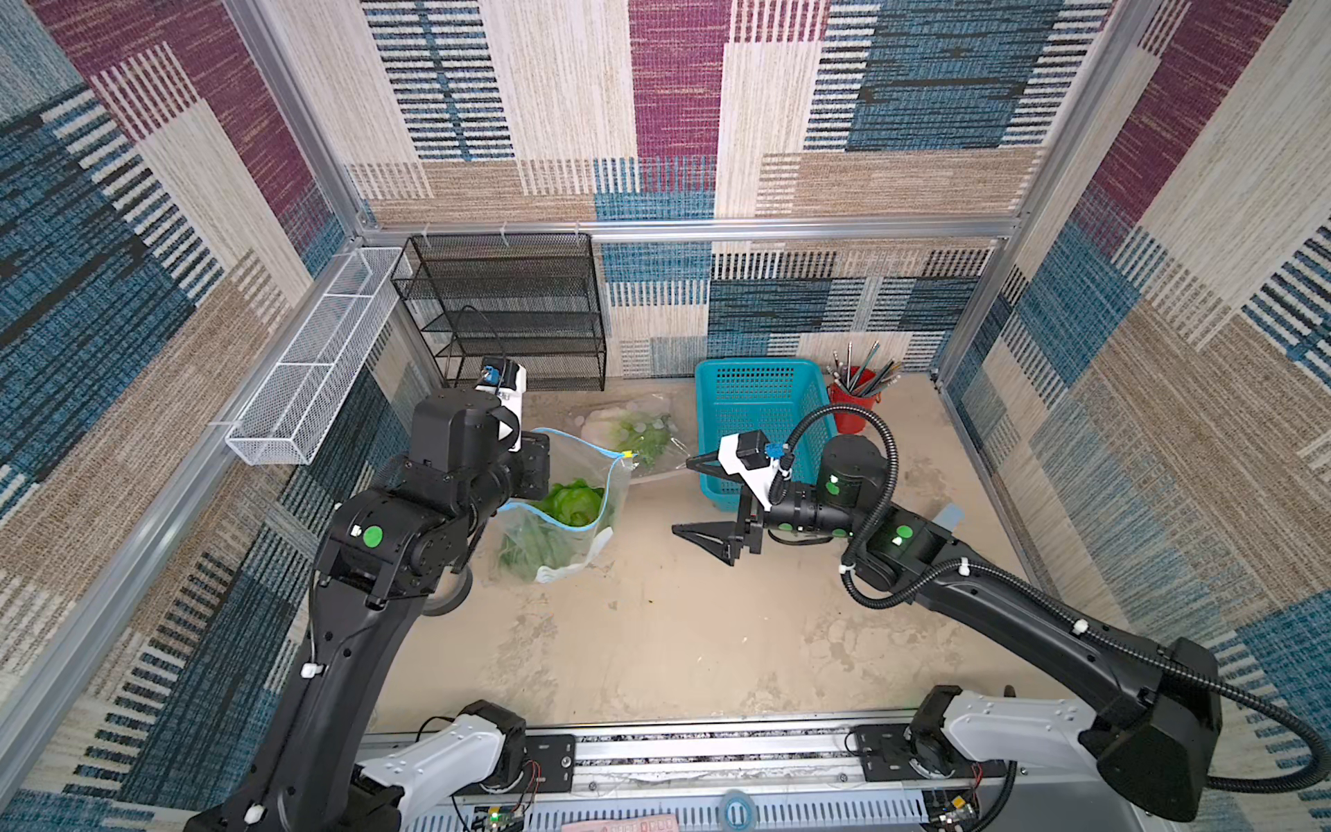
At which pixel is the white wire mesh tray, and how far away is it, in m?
(337, 337), 0.829 m
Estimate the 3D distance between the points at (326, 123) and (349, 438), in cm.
50.4
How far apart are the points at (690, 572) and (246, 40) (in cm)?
100.8
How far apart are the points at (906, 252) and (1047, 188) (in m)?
0.232
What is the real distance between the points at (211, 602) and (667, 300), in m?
0.871
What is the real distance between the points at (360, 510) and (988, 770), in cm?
86.4
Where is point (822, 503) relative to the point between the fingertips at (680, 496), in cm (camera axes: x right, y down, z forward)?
14.9, -0.1, -7.2
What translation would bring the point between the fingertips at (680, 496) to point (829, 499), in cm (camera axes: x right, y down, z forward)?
15.2, -0.7, -8.5
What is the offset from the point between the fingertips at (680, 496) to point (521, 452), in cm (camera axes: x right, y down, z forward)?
-16.5, -5.5, -8.5
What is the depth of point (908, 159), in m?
0.881
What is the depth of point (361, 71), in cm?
76.4
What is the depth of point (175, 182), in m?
0.606
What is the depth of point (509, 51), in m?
0.745
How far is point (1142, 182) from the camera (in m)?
0.729
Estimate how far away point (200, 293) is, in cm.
63.9
